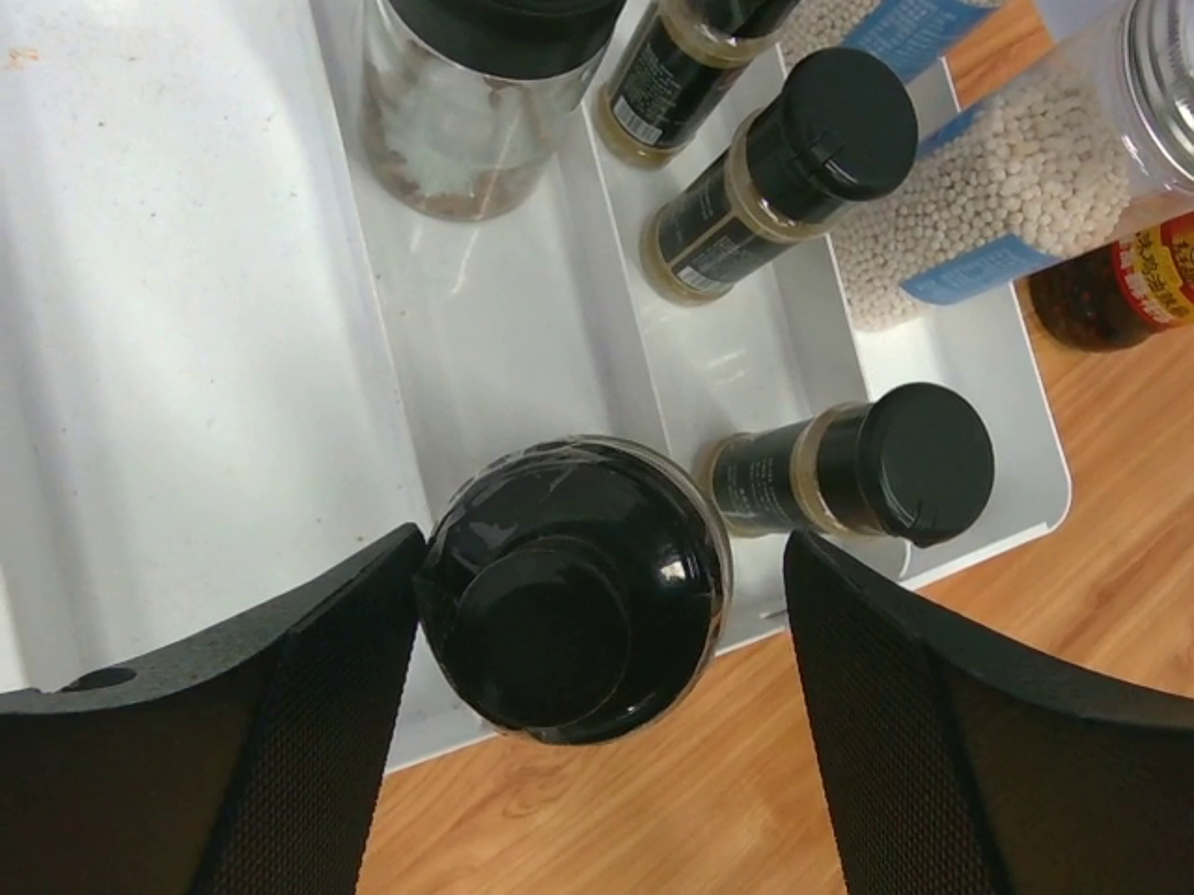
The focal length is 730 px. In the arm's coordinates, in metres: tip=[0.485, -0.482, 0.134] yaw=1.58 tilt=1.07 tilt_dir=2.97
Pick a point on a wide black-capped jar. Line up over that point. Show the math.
Wide black-capped jar: at (571, 603)
Where the gripper would land: (603, 553)
Error right in the image ≈ -0.018 m
Error up in the image ≈ -0.009 m
Image right, in the arm's axes = (cos(yaw), sin(yaw)) = (cos(1.58), sin(1.58)) = (-0.009, 1.000)
Image up, in the arm's axes = (-sin(yaw), cos(yaw)) = (-1.000, -0.009)
Move = error right × image right + error up × image up = -0.018 × (-0.009, 1.000) + (-0.009) × (-1.000, -0.009) = (0.009, -0.018) m
Goal = tip + move = (0.485, -0.482) + (0.009, -0.018) = (0.494, -0.500) m
Length of the move = √(0.009² + (-0.018)²) = 0.02012 m
Lined up before moving (within 0.02 m)? 0.02012 ≥ 0.02, so no
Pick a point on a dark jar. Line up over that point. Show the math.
Dark jar: at (1116, 280)
Where the gripper would land: (603, 553)
Error right in the image ≈ 0.250 m
Error up in the image ≈ 0.123 m
Image right, in the arm's axes = (cos(yaw), sin(yaw)) = (cos(1.58), sin(1.58)) = (-0.009, 1.000)
Image up, in the arm's axes = (-sin(yaw), cos(yaw)) = (-1.000, -0.009)
Move = error right × image right + error up × image up = 0.250 × (-0.009, 1.000) + 0.123 × (-1.000, -0.009) = (-0.125, 0.249) m
Goal = tip + move = (0.485, -0.482) + (-0.125, 0.249) = (0.360, -0.233) m
Length of the move = √((-0.125)² + 0.249²) = 0.279 m
Lined up before moving (within 0.02 m)? 0.279 ≥ 0.02, so no
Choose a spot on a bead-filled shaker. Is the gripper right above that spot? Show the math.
Bead-filled shaker: at (1019, 185)
Where the gripper would land: (603, 553)
Error right in the image ≈ 0.129 m
Error up in the image ≈ 0.110 m
Image right, in the arm's axes = (cos(yaw), sin(yaw)) = (cos(1.58), sin(1.58)) = (-0.009, 1.000)
Image up, in the arm's axes = (-sin(yaw), cos(yaw)) = (-1.000, -0.009)
Move = error right × image right + error up × image up = 0.129 × (-0.009, 1.000) + 0.110 × (-1.000, -0.009) = (-0.111, 0.128) m
Goal = tip + move = (0.485, -0.482) + (-0.111, 0.128) = (0.374, -0.354) m
Length of the move = √((-0.111)² + 0.128²) = 0.169 m
Lined up (within 0.02 m)? 0.169 ≥ 0.02, so no
